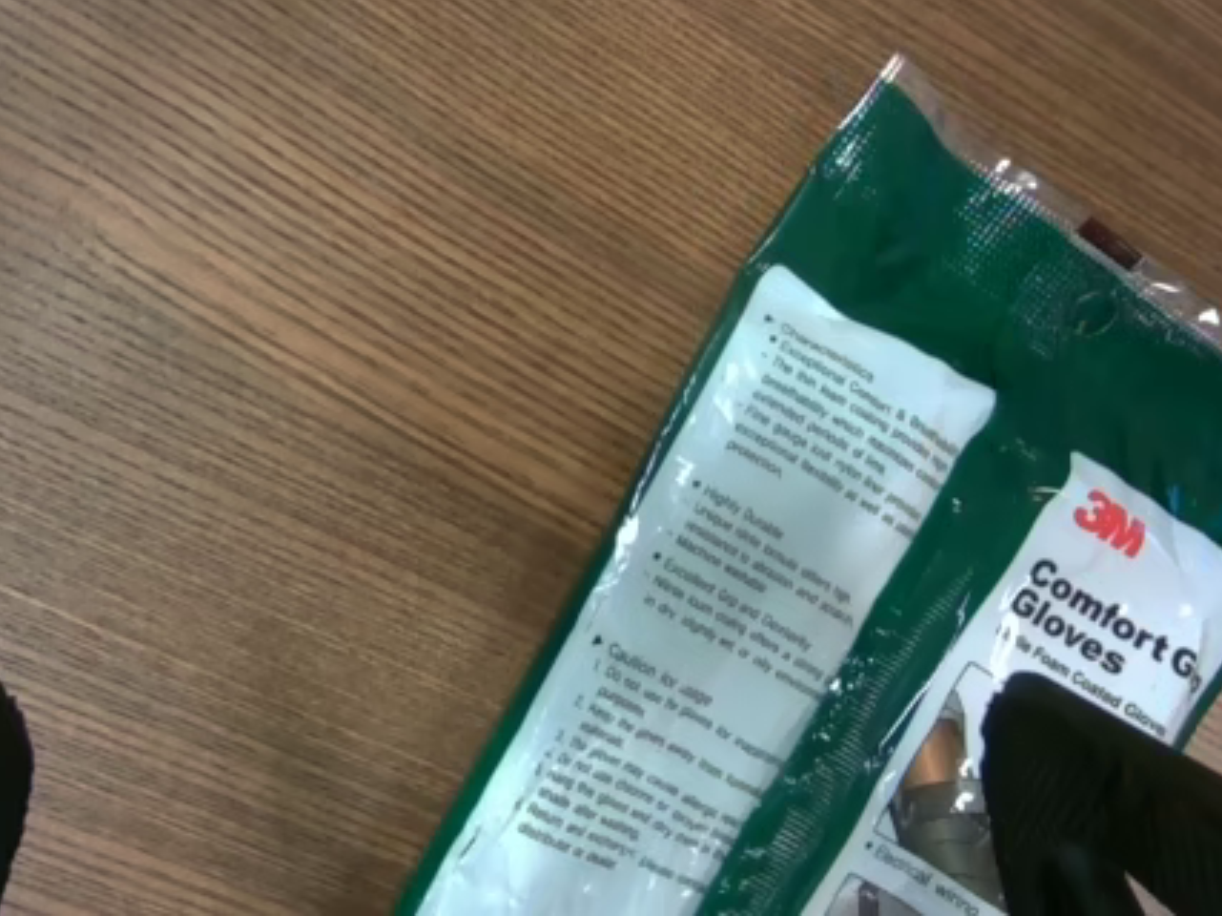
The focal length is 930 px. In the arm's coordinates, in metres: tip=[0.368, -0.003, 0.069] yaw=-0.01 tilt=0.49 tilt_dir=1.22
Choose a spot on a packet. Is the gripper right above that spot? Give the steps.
Packet: pixel (977, 485)
Where the gripper would land: (431, 581)
Error right in the picture ≈ 0.105 m
Error up in the picture ≈ 0.019 m
Picture right, in the arm's axes = (cos(yaw), sin(yaw)) = (cos(-0.01), sin(-0.01)) = (1.000, -0.010)
Picture up, in the arm's axes = (-sin(yaw), cos(yaw)) = (0.010, 1.000)
Move = error right × picture right + error up × picture up = 0.105 × (1.000, -0.010) + 0.019 × (0.010, 1.000) = (0.105, 0.018) m
New position = tip + move = (0.368, -0.003) + (0.105, 0.018) = (0.473, 0.015) m
Distance to move = √(0.105² + 0.018²) = 0.107 m
Lined up (within 0.02 m)? 0.107 ≥ 0.02, so no
